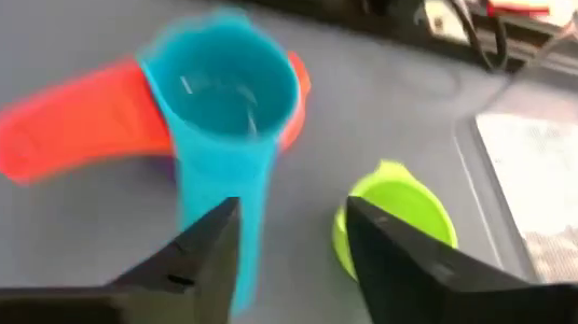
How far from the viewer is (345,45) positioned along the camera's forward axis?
0.960ft

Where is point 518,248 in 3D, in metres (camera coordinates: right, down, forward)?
(0.157, 0.059, 0.250)

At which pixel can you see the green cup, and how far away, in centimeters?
(401,198), 21.2 centimeters

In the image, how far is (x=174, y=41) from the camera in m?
0.17

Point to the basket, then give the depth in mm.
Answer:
(545, 180), 285 mm

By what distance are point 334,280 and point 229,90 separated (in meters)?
0.12

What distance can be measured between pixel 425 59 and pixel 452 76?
0.091ft

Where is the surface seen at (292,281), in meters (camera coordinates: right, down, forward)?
(0.002, 0.066, 0.195)

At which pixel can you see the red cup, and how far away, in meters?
[67, 124], 0.139 meters

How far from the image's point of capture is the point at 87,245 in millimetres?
172

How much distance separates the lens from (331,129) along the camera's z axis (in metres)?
0.25

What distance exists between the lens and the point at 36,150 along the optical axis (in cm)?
13.4

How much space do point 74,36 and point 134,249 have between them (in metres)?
0.15

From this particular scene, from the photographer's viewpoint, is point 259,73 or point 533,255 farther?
point 533,255

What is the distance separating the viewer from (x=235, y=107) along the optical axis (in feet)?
0.61

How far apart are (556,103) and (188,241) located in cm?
38.3

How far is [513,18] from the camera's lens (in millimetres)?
357

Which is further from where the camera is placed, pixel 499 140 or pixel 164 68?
pixel 499 140

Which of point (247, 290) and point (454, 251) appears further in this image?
point (247, 290)

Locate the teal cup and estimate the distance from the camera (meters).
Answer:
(221, 81), 0.187 meters

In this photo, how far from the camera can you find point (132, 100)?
0.15 metres
